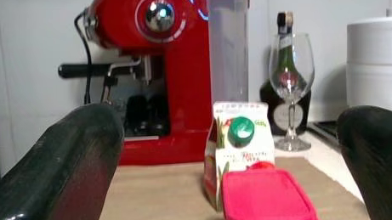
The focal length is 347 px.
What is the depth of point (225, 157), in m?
0.372
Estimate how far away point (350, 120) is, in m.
0.095
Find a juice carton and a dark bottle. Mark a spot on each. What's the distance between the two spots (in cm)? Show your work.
Juice carton: pixel (239, 149), depth ≈ 37.5 cm
Dark bottle: pixel (282, 64), depth ≈ 63.3 cm
Difference across the image ≈ 15.0 cm
Depth difference = 63.3 − 37.5 = 25.8 cm
Straight-line distance = √(difference across the image² + depth difference²) = √(15.0² + 25.8²) = 29.8 cm
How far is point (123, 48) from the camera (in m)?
0.515
